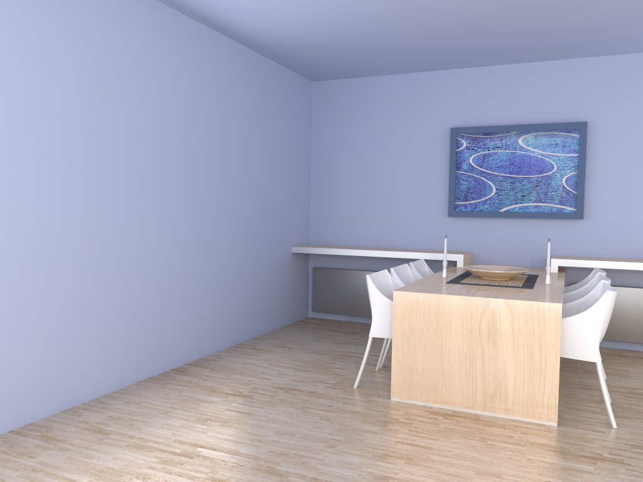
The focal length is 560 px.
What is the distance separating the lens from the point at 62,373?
332 centimetres

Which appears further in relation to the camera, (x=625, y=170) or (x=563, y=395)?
(x=625, y=170)

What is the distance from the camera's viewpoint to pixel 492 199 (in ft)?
18.1

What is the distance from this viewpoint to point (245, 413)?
334 centimetres

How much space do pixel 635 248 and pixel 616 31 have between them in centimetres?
192

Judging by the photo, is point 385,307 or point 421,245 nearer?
point 385,307

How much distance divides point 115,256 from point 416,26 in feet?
9.41

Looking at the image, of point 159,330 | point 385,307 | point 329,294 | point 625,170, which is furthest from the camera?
point 329,294

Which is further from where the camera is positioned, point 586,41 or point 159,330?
point 586,41

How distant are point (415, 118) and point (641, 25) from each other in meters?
2.19

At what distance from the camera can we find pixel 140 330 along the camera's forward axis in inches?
154

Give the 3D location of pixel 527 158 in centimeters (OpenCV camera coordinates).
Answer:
(199, -79, 536)

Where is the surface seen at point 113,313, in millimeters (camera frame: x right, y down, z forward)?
(-1375, 479, 3677)

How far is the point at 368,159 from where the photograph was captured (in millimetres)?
6086

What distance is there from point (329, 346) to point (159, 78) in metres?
2.68

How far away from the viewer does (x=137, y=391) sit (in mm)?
3707

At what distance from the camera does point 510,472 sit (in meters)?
2.63

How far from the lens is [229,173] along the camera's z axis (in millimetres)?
4864

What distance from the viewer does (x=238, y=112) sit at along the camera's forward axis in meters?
4.96

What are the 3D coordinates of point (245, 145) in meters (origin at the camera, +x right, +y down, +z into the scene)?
(-0.70, -0.87, 5.08)

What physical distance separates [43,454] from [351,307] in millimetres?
3825

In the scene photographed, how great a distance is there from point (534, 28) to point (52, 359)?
4184 millimetres

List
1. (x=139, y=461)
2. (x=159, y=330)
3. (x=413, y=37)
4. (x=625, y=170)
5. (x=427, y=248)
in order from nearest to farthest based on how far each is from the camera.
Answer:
1. (x=139, y=461)
2. (x=159, y=330)
3. (x=413, y=37)
4. (x=625, y=170)
5. (x=427, y=248)
